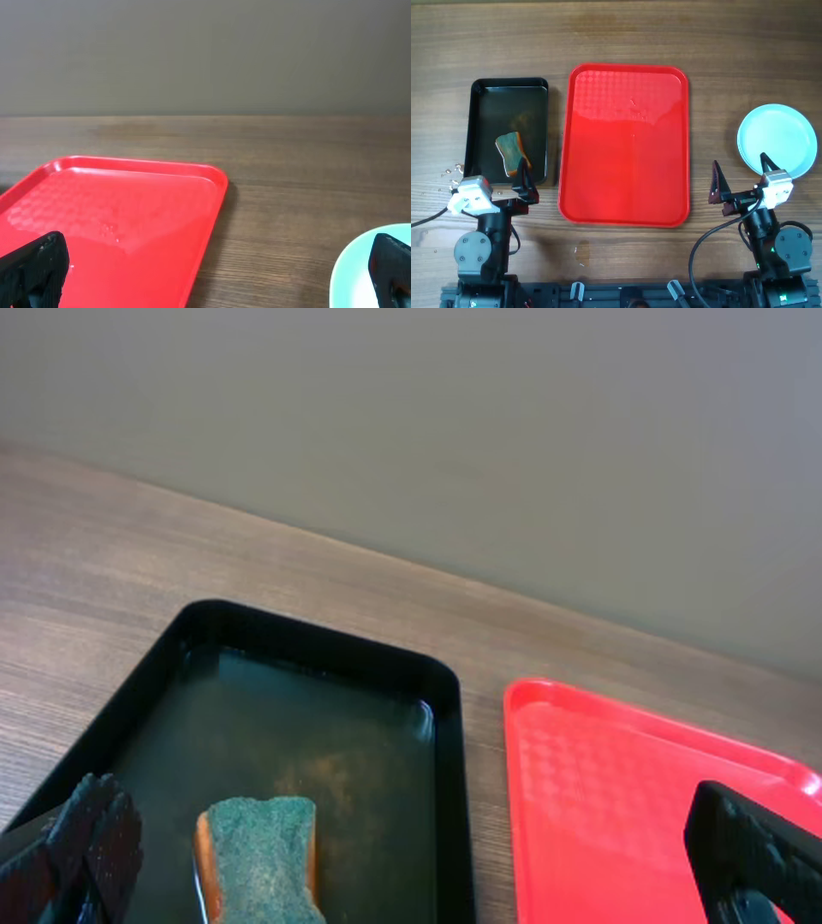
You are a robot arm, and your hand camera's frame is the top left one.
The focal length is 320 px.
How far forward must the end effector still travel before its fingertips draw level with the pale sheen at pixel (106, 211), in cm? 24.6 cm
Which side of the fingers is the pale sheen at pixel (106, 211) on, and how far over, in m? 0.143 m left
